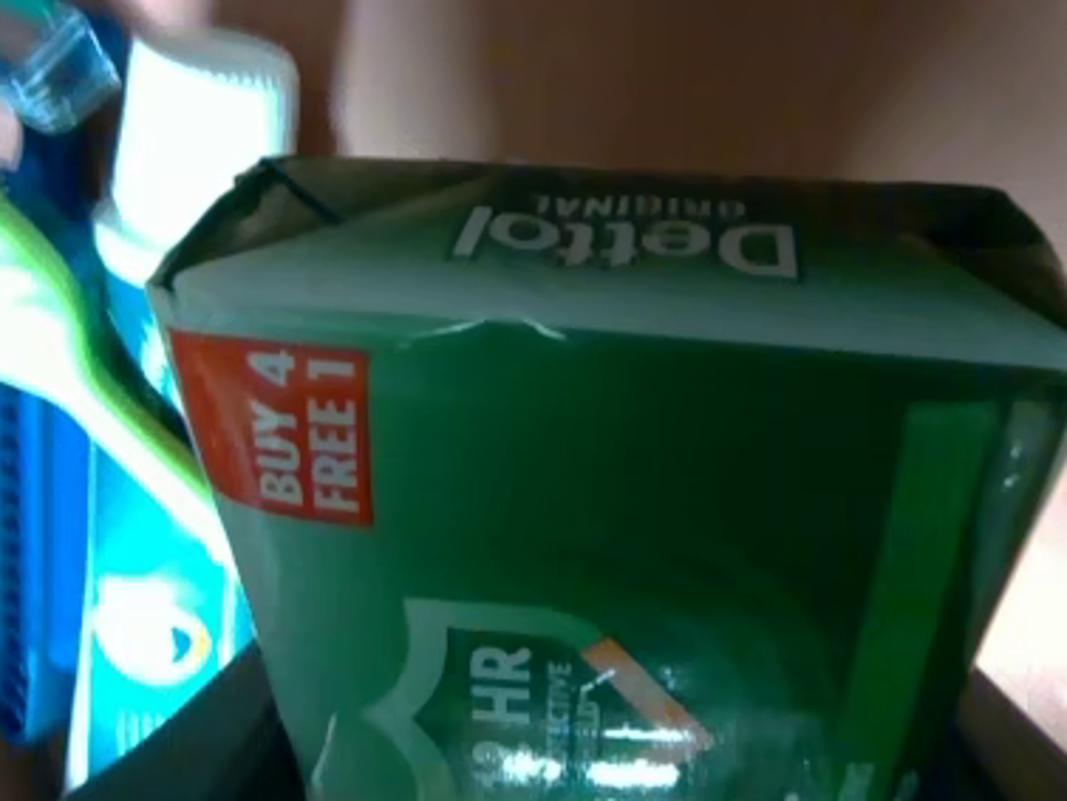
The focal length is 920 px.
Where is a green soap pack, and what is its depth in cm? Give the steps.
Location: (635, 423)
Edges: (222, 495), (1042, 495)
Apparent size = 1042 - 222 = 820 px
Actual size ≈ 4.7 cm
Distance from the camera = focal length · actual size / apparent size = 920 · 4.7 / 820 = 5.3 cm
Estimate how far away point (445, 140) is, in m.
0.110
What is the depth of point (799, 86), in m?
0.106
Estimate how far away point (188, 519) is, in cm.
11.2
